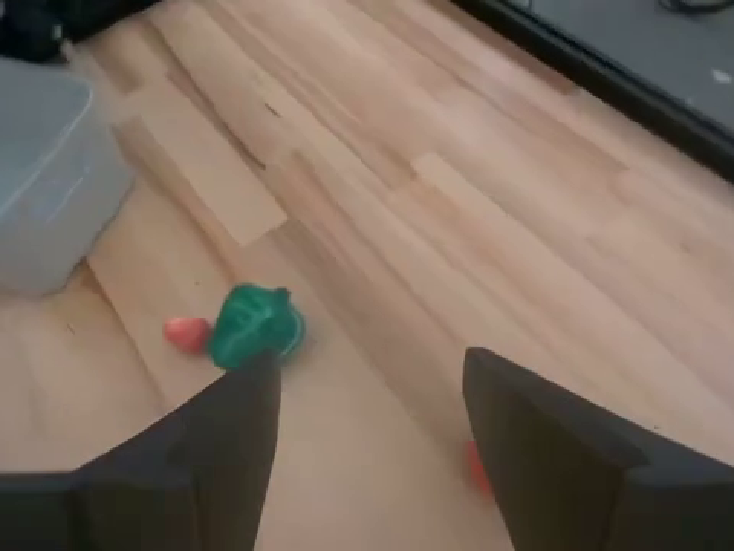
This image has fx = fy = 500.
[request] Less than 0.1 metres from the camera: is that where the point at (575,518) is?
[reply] Yep.
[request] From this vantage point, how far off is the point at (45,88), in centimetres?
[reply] 32.6 centimetres.
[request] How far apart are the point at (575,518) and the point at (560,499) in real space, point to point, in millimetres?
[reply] 4 millimetres.
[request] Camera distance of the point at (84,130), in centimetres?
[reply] 30.3 centimetres.
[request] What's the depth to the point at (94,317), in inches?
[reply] 12.6 inches.
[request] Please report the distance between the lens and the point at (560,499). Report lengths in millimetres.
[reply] 73 millimetres.
